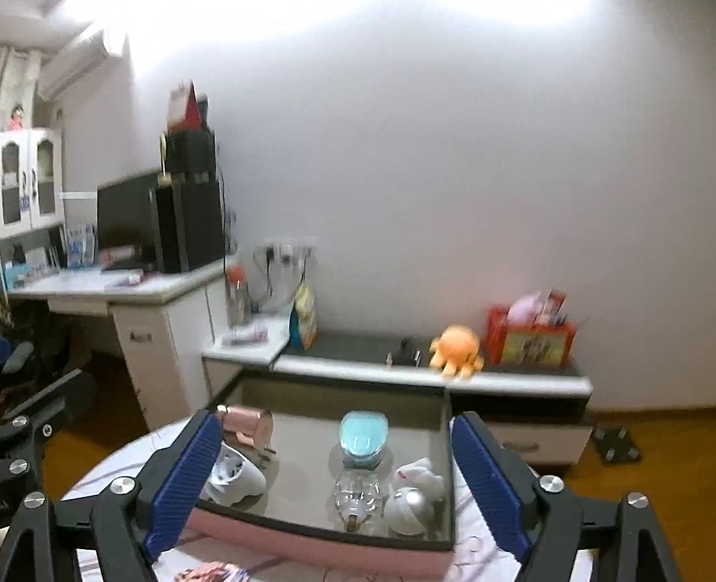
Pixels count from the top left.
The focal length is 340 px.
Depth estimate for the copper cup at (246, 425), please. Report lengths in feet. A rough figure will do. Don't use digits.
=> One foot
Tell me how much more distant pixel (553, 296) is than the blue-lidded case at (363, 436). Report lengths in feet. A rough figure will do. Don't use digits.
=> Three feet
From pixel (207, 314), how far is the blue-lidded case at (363, 436) (feet)? A rough figure will do. Don't use digits.
=> Four feet
Work out how far pixel (343, 285) is from the camera's viewpoint. Report lengths in feet. A rough figure will do. Don't use digits.
=> Five feet
